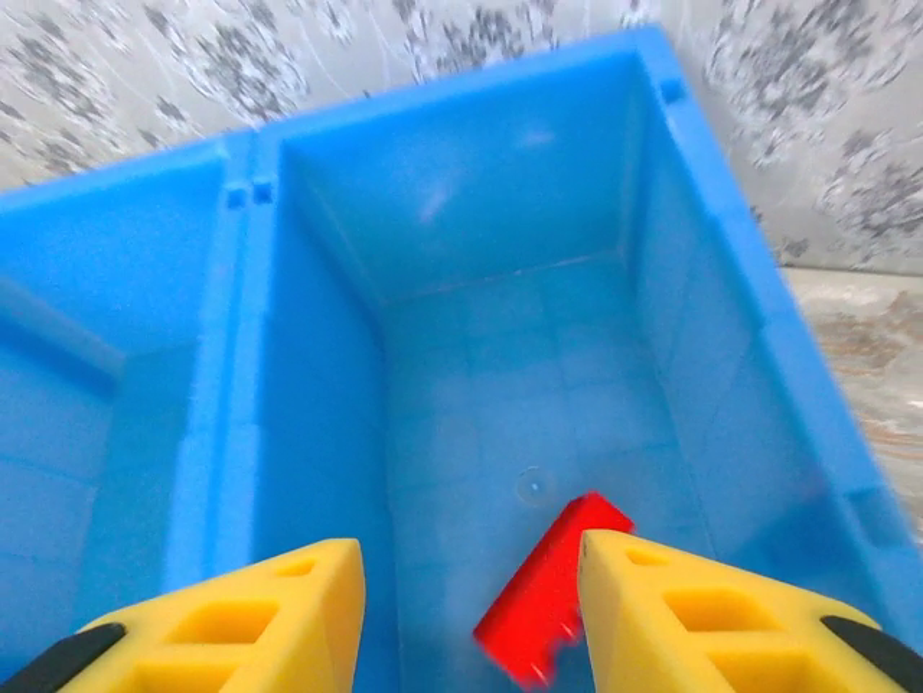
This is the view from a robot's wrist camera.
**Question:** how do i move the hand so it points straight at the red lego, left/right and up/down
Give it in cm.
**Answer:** Right 2.2cm, then down 8.4cm.

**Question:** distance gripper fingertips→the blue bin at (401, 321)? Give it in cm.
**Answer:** Approx. 20.2cm.

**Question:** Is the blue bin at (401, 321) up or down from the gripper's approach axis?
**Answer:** Down.

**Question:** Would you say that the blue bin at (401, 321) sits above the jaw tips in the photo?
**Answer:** Yes.

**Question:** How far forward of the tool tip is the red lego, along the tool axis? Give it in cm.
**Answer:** Approx. 5.7cm.

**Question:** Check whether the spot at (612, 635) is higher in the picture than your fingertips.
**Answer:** No.

